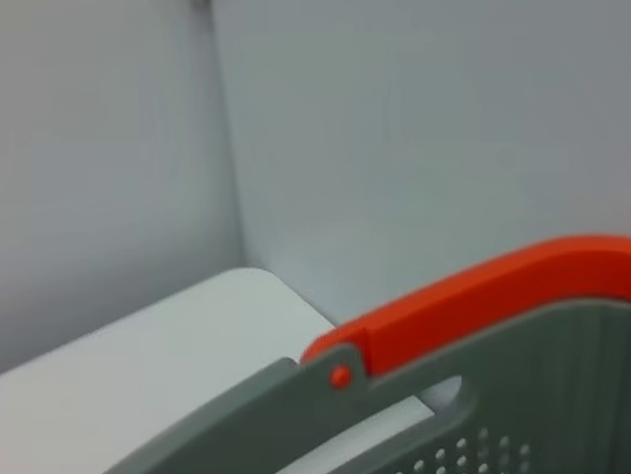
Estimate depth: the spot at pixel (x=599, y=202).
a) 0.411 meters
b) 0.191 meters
a)
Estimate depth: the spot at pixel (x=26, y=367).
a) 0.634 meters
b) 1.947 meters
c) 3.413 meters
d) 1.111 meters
a)
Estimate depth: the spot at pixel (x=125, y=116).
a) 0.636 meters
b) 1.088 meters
a)
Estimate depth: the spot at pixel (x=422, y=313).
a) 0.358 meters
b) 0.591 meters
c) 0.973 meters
a)
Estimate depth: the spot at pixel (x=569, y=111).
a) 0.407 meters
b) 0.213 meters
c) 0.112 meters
a)
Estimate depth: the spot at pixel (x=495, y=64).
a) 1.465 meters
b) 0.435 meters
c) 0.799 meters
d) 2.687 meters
b)
